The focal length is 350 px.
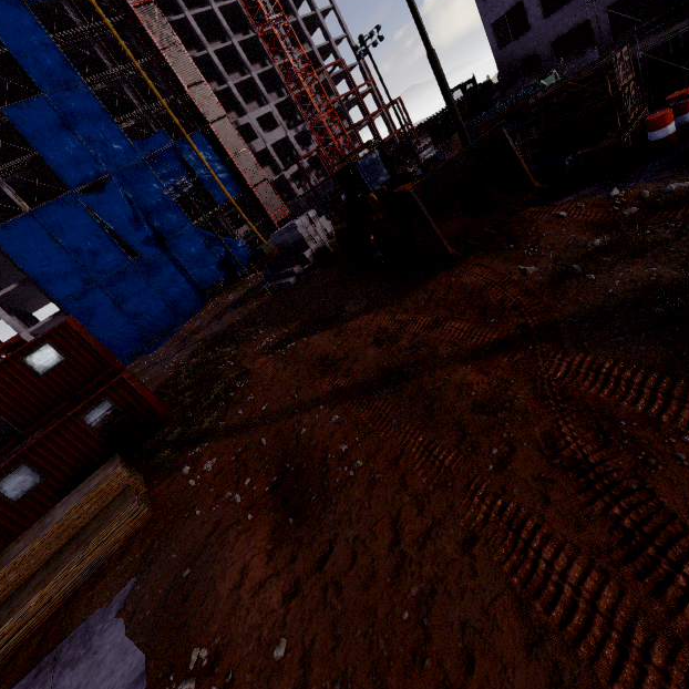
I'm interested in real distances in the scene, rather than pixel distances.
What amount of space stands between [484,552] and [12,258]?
44.5 metres

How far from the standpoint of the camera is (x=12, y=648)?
717 centimetres

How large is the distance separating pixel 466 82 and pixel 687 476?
41898 millimetres

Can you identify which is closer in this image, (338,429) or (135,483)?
(338,429)

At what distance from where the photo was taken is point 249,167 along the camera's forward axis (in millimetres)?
44256

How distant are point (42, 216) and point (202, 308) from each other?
16.4 m

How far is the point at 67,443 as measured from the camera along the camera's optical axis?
1199 centimetres

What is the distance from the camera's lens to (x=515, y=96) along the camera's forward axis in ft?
77.6

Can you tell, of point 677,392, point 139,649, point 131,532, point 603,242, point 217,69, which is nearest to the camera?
point 677,392

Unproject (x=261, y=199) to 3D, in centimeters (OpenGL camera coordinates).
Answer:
(-1054, 1847, -4527)

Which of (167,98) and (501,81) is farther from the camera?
(167,98)

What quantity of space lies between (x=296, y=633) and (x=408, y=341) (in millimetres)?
6127

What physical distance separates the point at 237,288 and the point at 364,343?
2943cm

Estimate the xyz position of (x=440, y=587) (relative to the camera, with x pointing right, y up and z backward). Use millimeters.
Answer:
(1089, -2763, -4037)

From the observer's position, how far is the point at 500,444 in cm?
507

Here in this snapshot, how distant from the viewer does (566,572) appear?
348 centimetres

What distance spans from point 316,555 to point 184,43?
6201 centimetres

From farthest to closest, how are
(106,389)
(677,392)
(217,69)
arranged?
1. (217,69)
2. (106,389)
3. (677,392)

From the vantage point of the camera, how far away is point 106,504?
359 inches

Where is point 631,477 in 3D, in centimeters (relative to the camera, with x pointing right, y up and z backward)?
(313, -145, -385)

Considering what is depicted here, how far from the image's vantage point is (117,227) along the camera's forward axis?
37235 mm

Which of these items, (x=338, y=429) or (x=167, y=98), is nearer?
(x=338, y=429)

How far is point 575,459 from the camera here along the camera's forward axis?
170 inches
